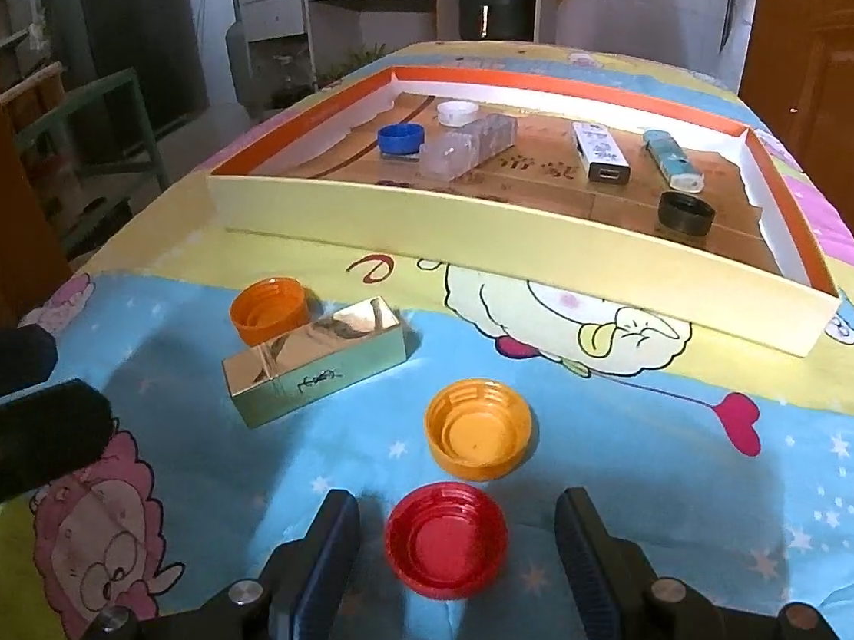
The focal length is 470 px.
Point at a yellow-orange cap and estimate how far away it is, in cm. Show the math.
Pixel: (479, 430)
Endpoints: (427, 440), (534, 418)
Size in pixels = √((534 − 427)² + (440 − 418)²) = 109 px
True size ≈ 3.2 cm
Distance from the camera = focal length × true size / size in pixels = 470 × 3.2 / 109 = 13.8 cm
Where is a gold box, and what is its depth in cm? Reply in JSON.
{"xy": [320, 357], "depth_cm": 14.4}
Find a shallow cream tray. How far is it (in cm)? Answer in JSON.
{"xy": [543, 234], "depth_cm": 17.2}
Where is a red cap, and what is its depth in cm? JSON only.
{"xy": [447, 545], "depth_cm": 11.7}
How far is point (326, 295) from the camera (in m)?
0.186
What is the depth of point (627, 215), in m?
0.222
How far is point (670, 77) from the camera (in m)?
0.491
